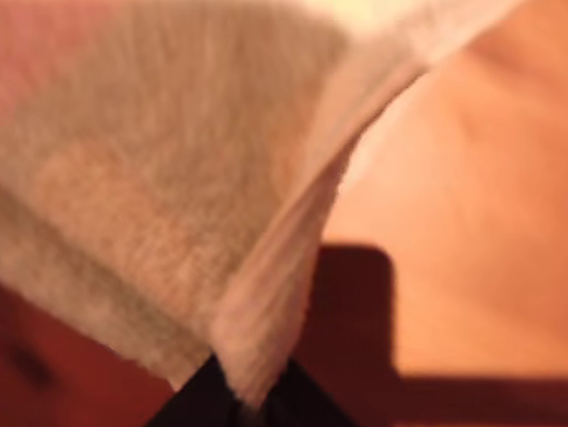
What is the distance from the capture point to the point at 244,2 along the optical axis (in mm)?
147

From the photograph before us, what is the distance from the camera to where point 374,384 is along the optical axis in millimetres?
167

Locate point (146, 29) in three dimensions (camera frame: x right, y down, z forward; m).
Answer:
(-0.027, -0.037, 0.149)

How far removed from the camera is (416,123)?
15.9cm

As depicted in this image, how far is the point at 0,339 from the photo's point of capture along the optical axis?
0.543 feet

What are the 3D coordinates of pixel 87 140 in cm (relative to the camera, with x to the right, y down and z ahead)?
(-4.0, -1.5, 15.2)

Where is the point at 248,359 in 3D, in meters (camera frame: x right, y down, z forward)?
(-0.005, 0.022, 0.112)

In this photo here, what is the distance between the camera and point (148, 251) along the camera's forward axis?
0.501 feet

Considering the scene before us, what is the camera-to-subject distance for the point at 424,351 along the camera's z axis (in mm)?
166

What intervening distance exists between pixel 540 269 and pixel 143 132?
8.9cm

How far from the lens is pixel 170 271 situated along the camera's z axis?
0.15 meters

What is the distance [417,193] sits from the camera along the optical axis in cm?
16.3

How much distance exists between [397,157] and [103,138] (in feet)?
0.20

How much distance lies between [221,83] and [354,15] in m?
0.03

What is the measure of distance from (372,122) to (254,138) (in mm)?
24

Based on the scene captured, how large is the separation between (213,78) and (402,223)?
0.167 ft

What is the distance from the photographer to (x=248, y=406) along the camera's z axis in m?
0.11

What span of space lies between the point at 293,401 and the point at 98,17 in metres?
0.09
